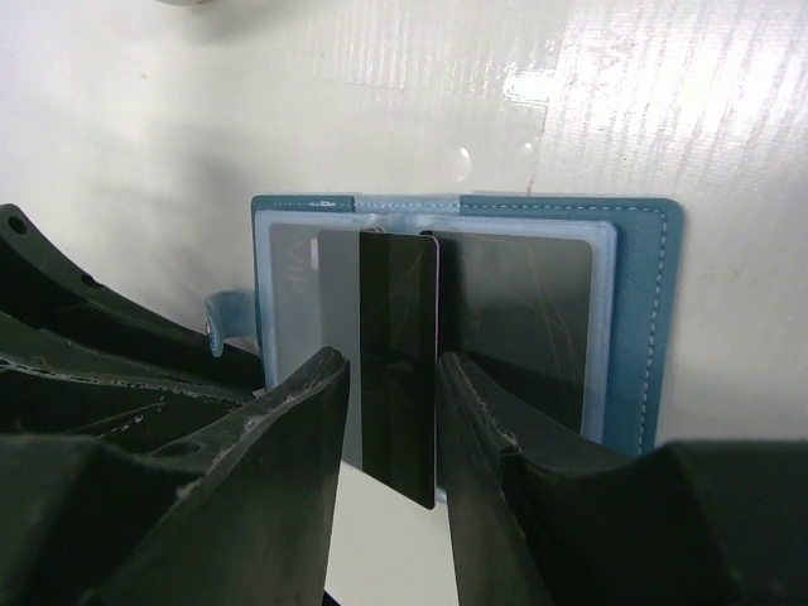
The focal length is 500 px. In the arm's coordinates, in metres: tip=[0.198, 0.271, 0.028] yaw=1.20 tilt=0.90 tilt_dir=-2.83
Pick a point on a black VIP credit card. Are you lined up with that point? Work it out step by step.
Black VIP credit card: pixel (514, 296)
Going straight down, the gripper lands at: (400, 360)
Gap right in the image: about 0.033 m
Gap up in the image: about 0.023 m
Image right, in the arm's axes = (cos(yaw), sin(yaw)) = (cos(1.20), sin(1.20)) = (0.362, 0.932)
Image up, in the arm's axes = (-sin(yaw), cos(yaw)) = (-0.932, 0.362)
Move = gap right * image right + gap up * image up = 0.033 * (0.362, 0.932) + 0.023 * (-0.932, 0.362) = (-0.009, 0.039) m
New position = tip + move = (0.198, 0.271) + (-0.009, 0.039) = (0.189, 0.310) m
Length of the move = sqrt((-0.009)^2 + 0.039^2) = 0.040 m
Lined up (within 0.02 m)? 0.040 >= 0.02, so no
